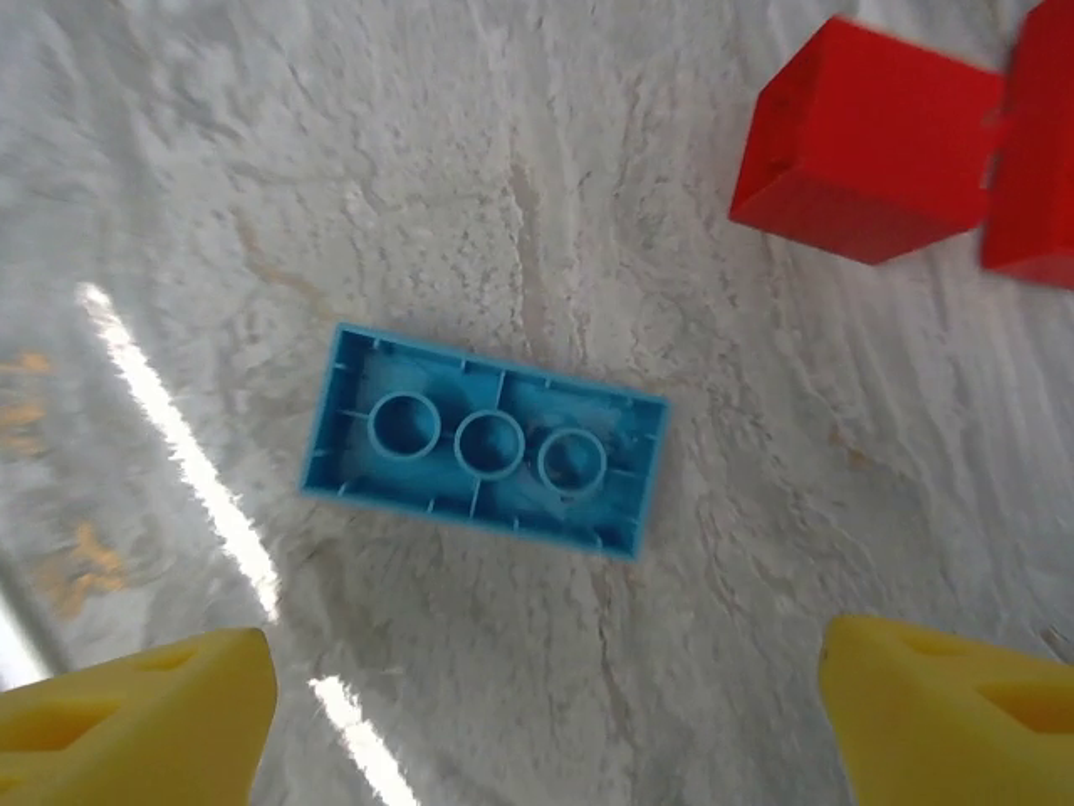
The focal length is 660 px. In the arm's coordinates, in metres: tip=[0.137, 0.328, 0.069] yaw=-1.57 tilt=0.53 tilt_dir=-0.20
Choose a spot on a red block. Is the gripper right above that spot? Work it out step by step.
Red block: pixel (870, 143)
Where the gripper would land: (519, 583)
Gap right in the picture ≈ 0.065 m
Gap up in the picture ≈ 0.085 m
Picture right, in the arm's axes = (cos(yaw), sin(yaw)) = (cos(-1.57), sin(-1.57)) = (0.001, -1.000)
Picture up, in the arm's axes = (-sin(yaw), cos(yaw)) = (1.000, 0.001)
Move = gap right × picture right + gap up × picture up = 0.065 × (0.001, -1.000) + 0.085 × (1.000, 0.001) = (0.085, -0.065) m
Target = tip + move = (0.137, 0.328) + (0.085, -0.065) = (0.222, 0.263) m
Length of the move = √(0.085² + (-0.065)²) = 0.107 m
Lined up (within 0.02 m)? 0.107 ≥ 0.02, so no
